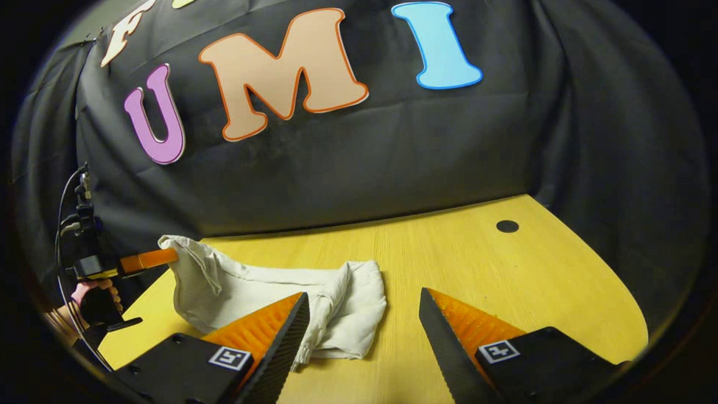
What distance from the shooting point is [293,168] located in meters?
0.545

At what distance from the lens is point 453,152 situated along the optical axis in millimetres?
512

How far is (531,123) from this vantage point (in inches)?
18.10

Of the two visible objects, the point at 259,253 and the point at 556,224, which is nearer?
the point at 556,224

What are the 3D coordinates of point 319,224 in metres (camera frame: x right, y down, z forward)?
(-0.107, 0.070, 0.635)

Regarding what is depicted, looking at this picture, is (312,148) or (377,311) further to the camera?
(312,148)

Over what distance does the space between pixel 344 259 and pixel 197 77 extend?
0.626 meters

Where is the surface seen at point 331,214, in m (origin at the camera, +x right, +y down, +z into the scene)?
(-0.071, 0.038, 0.610)

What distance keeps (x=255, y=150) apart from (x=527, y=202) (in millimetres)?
730

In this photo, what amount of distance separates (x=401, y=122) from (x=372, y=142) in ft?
0.272

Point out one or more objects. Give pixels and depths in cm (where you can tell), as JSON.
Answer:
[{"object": "cable", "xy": [60, 231]}, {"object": "trousers", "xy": [255, 286], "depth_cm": 44.4}]

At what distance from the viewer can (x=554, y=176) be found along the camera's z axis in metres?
0.522

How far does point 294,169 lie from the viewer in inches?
21.50

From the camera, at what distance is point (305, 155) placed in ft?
1.733

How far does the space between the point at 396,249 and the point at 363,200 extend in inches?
6.45

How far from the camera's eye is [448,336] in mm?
91

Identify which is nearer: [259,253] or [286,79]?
[286,79]

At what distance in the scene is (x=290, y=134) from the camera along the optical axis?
503 millimetres
